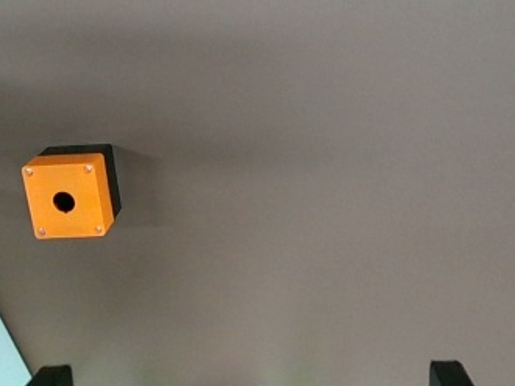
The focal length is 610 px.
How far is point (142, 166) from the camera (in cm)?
65.1
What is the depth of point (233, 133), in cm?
63.8
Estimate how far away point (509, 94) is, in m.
0.621
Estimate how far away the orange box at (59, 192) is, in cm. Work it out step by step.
Actual size: about 8.8 cm
Edges: (25, 194), (116, 189)
Size in the image = sqrt((116 - 25)^2 + (194 - 189)^2) = 91 px
Distance = focal length * actual size / size in the image = 610 * 8.8 / 91 = 59.0 cm
